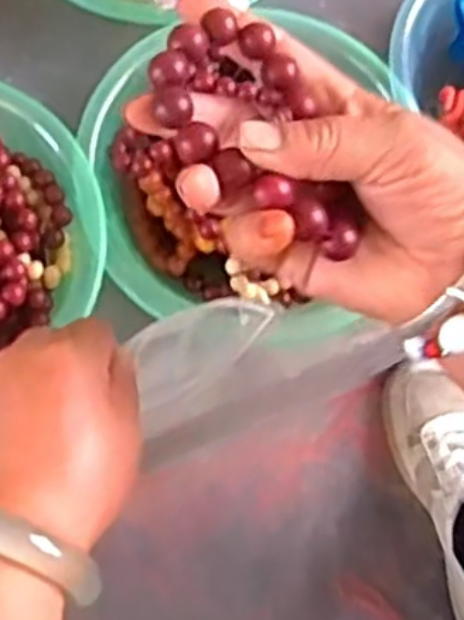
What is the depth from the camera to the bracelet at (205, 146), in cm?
32.1
